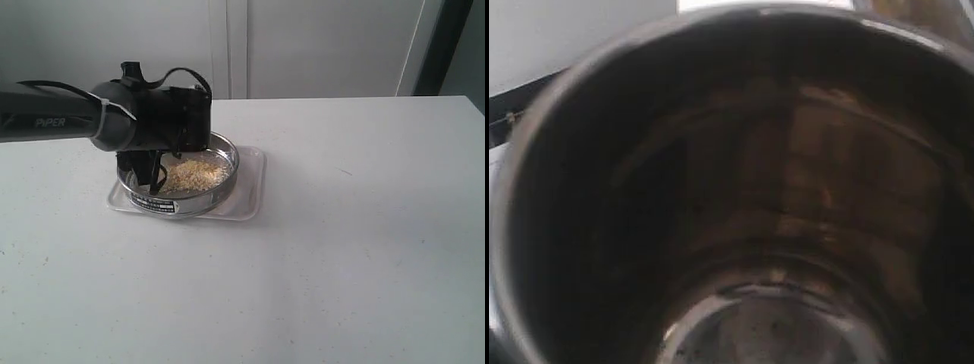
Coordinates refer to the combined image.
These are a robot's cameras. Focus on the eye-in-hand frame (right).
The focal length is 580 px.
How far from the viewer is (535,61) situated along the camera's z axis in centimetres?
79.6

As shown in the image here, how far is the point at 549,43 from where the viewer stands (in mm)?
767

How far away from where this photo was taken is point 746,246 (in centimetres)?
13.9

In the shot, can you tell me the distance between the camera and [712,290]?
0.142 m

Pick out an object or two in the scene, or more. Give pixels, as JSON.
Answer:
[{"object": "steel cup", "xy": [794, 233]}]

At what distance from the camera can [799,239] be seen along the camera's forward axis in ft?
0.451

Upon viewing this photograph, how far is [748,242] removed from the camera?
0.139 meters
